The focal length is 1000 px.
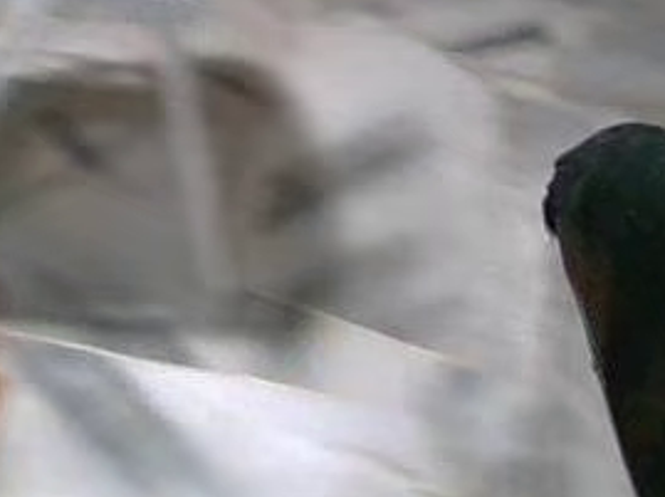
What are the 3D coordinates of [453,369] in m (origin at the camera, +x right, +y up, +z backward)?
(0.127, -0.131, -1.156)

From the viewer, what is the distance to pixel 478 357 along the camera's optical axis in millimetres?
1176

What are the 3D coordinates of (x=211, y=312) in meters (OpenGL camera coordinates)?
(-0.141, -0.073, -1.146)

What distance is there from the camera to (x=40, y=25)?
878 mm

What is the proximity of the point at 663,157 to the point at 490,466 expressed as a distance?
3.312 ft

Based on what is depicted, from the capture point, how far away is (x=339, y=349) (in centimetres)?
114.3

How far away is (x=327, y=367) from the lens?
1.122m

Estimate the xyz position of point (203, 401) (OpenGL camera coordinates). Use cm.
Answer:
(-13.7, -15.9, -105.4)

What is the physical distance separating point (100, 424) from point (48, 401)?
0.060 meters

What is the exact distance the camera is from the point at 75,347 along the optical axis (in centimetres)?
106.7

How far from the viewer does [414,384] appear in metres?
1.130

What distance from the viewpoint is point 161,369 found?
3.511ft

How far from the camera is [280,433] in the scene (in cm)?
104.5

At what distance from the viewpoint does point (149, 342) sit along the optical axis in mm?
1094
